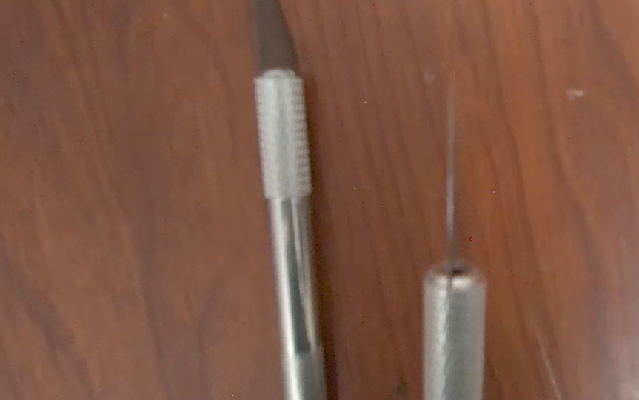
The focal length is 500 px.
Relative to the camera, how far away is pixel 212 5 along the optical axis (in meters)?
0.102

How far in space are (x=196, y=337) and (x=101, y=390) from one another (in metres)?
0.026

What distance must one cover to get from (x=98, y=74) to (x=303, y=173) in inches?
1.83

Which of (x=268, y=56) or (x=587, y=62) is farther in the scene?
(x=268, y=56)

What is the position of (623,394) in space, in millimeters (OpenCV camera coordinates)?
(59, 36, 87)

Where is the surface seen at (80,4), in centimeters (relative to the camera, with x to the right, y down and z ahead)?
(-4.4, -3.6, 11.1)

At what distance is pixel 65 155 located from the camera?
0.119 meters

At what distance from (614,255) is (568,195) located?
14mm

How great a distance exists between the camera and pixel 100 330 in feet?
0.409

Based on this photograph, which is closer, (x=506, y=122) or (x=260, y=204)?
(x=506, y=122)

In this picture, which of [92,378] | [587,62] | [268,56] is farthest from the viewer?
[92,378]

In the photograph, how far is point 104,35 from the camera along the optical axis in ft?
0.362

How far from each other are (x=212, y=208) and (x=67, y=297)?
0.039m

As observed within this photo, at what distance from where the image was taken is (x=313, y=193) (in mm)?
100

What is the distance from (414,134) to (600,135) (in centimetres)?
3.4

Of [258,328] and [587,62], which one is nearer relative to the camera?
[587,62]

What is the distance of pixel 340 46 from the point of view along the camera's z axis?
0.312ft

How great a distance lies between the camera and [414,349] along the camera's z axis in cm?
9.9

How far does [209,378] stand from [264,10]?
73 millimetres

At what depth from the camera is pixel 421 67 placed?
90 millimetres

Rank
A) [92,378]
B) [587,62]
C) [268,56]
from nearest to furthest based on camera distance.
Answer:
[587,62] → [268,56] → [92,378]

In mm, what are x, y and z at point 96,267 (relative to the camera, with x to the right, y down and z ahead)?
(-44, 13, 122)

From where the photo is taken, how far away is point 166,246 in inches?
4.54
